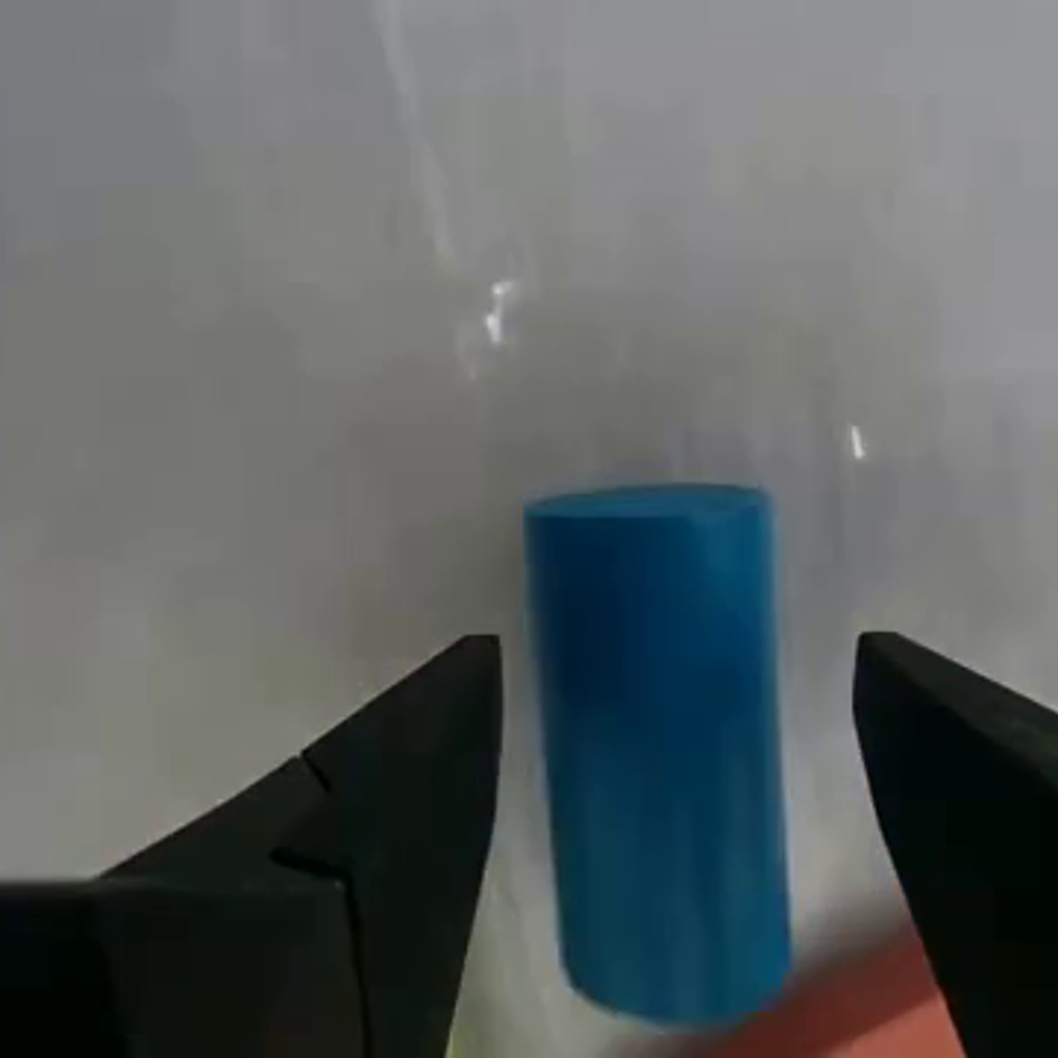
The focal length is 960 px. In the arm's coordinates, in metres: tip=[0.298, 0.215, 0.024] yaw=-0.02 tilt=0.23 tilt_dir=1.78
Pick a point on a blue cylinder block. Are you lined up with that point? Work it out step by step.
Blue cylinder block: at (656, 736)
Spot straight below the gripper: (702, 689)
Offset right in the image ≈ -0.005 m
Offset up in the image ≈ -0.004 m
Image right, in the arm's axes = (cos(yaw), sin(yaw)) = (cos(-0.02), sin(-0.02)) = (1.000, -0.020)
Image up, in the arm's axes = (-sin(yaw), cos(yaw)) = (0.020, 1.000)
Move = offset right × image right + offset up × image up = -0.005 × (1.000, -0.020) + (-0.004) × (0.020, 1.000) = (-0.005, -0.004) m
Target = tip + move = (0.298, 0.215) + (-0.005, -0.004) = (0.293, 0.211) m
Distance to move = √((-0.005)² + (-0.004)²) = 0.006 m
Lined up (within 0.02 m)? 0.006 < 0.02, so yes
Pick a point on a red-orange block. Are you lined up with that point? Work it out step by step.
Red-orange block: at (868, 1015)
Spot straight below the gripper: (702, 689)
Offset right in the image ≈ 0.025 m
Offset up in the image ≈ -0.054 m
Image right, in the arm's axes = (cos(yaw), sin(yaw)) = (cos(-0.02), sin(-0.02)) = (1.000, -0.020)
Image up, in the arm's axes = (-sin(yaw), cos(yaw)) = (0.020, 1.000)
Move = offset right × image right + offset up × image up = 0.025 × (1.000, -0.020) + (-0.054) × (0.020, 1.000) = (0.024, -0.054) m
Target = tip + move = (0.298, 0.215) + (0.024, -0.054) = (0.322, 0.161) m
Distance to move = √(0.024² + (-0.054)²) = 0.059 m
Lined up (within 0.02 m)? 0.059 ≥ 0.02, so no
